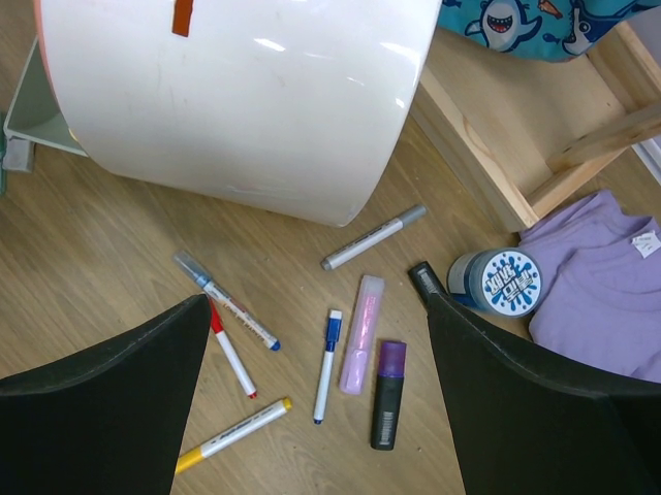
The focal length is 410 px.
**Question:** For alignment with the cloth at (547, 30), what lateral step should the arm take?
(a) left 20 centimetres (b) right 20 centimetres
**Answer:** (b)

**Question:** How far away is the blue-capped pen at (334, 327) from the hand's fingertips?
(a) 12 centimetres (b) 26 centimetres (c) 6 centimetres
**Answer:** (b)

**Question:** Along the tool's pointing axis, how far past the tip is the cloth at (547, 30)?
(a) 15 centimetres (b) 29 centimetres
**Answer:** (b)

